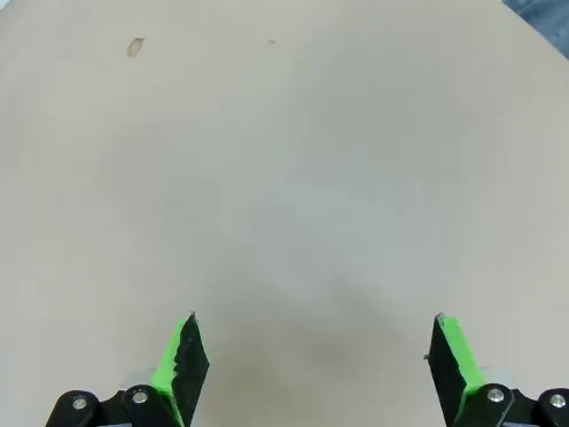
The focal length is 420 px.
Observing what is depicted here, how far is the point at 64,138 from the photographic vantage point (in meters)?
0.254

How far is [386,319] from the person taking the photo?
0.252 meters

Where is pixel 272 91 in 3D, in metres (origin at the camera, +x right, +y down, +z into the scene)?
(-0.009, -0.081, 0.269)

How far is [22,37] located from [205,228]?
8.58 inches

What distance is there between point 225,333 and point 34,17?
0.924 ft

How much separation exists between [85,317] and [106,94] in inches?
5.80

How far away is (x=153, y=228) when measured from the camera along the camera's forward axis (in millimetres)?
250

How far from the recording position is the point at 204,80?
267 millimetres

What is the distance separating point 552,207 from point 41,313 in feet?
1.220

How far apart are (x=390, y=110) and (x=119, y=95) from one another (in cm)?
18.6

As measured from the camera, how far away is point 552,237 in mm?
270

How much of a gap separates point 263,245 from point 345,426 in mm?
127

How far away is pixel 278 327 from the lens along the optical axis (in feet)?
0.808

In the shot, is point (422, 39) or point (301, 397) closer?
point (301, 397)

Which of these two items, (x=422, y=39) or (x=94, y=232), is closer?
(x=94, y=232)

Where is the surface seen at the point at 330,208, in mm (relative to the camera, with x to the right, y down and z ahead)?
(29, -3, 260)

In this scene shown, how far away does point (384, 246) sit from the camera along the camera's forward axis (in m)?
0.259

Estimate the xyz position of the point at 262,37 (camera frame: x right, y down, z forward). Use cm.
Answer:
(-1.7, -12.3, 27.5)

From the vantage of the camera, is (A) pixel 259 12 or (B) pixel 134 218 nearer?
(B) pixel 134 218

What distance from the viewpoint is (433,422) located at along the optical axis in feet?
0.798

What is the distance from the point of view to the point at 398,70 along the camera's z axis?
0.279 meters
